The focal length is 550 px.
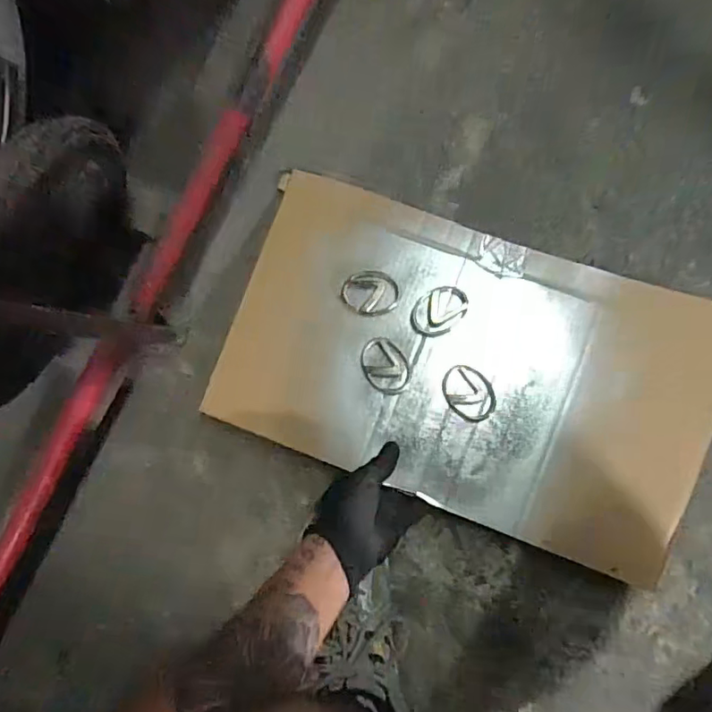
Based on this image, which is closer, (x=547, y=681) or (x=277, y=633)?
(x=277, y=633)

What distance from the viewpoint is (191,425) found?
65.1cm

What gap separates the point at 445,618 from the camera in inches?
24.22

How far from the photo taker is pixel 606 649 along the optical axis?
1.953ft

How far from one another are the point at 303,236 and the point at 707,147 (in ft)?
1.433

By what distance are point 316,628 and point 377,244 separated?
0.387m

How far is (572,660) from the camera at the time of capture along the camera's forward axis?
59.7 cm

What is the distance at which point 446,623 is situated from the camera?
0.614 m

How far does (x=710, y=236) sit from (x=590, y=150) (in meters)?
0.152

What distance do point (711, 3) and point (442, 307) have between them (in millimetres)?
411

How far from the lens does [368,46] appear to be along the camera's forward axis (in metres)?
0.600

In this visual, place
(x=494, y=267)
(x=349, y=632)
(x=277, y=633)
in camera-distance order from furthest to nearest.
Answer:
(x=494, y=267), (x=349, y=632), (x=277, y=633)

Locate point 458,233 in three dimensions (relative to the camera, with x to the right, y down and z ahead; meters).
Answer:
(0.112, -0.134, 0.606)

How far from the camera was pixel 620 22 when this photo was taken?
0.578 metres

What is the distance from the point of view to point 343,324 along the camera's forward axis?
1.978ft

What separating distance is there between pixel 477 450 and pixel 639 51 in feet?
1.474

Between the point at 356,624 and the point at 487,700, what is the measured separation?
19.9cm

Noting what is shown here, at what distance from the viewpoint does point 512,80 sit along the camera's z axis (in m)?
0.595

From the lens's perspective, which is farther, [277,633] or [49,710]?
[49,710]

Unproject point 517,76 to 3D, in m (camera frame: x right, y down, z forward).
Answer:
(0.172, -0.297, 0.595)

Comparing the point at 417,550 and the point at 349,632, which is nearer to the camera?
the point at 349,632

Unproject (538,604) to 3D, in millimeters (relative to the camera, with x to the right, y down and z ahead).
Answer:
(201, 274, 599)

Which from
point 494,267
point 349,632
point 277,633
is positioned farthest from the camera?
point 494,267
